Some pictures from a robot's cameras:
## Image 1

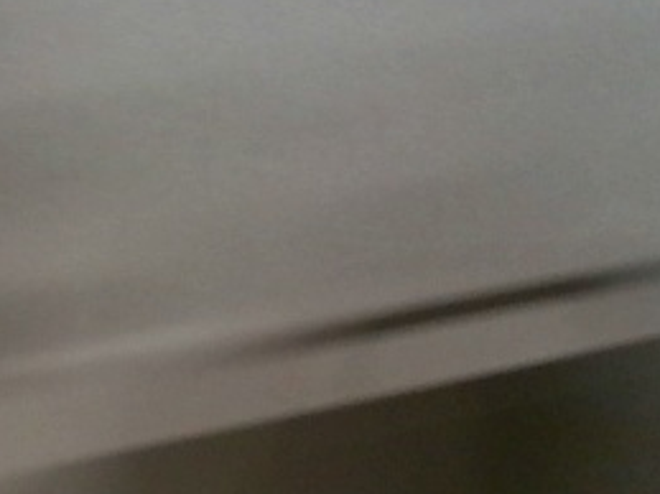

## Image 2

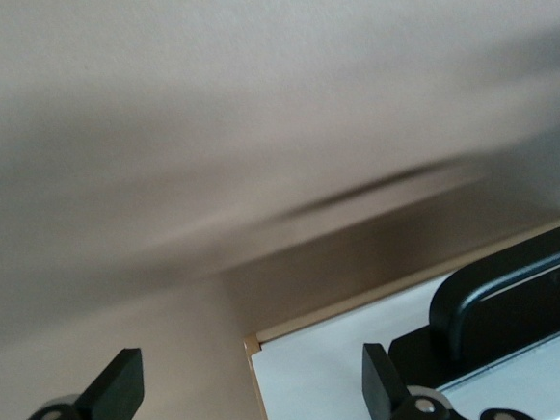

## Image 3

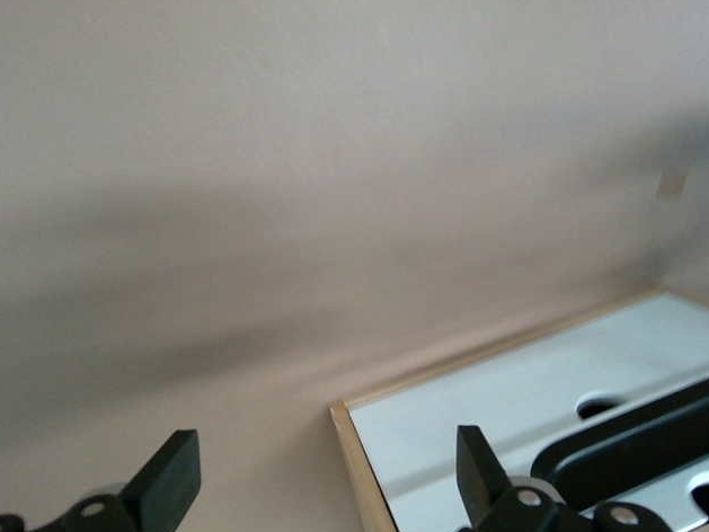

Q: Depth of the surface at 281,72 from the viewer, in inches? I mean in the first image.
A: 11.9
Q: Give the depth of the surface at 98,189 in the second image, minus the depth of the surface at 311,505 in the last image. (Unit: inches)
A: -6.0
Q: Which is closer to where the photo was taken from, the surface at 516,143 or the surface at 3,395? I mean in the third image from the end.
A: surface at 3,395
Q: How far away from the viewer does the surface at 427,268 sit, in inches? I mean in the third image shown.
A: 13.8
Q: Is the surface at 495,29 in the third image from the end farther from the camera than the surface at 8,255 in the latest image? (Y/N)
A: Y
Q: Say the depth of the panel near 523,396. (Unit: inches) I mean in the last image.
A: 13.1
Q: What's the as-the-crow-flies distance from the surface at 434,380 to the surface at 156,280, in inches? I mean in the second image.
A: 7.5
